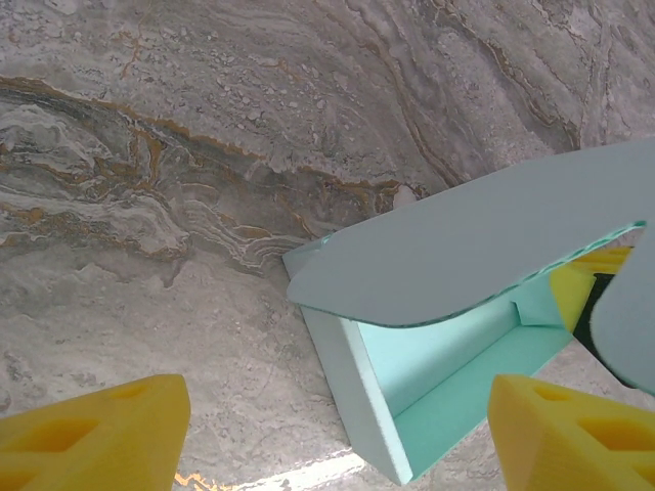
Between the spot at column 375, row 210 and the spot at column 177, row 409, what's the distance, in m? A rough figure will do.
0.15 m
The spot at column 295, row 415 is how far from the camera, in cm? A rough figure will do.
18 cm
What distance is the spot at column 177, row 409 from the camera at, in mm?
88 mm
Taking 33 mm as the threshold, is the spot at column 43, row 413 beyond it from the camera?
yes
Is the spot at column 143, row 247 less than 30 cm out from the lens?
yes
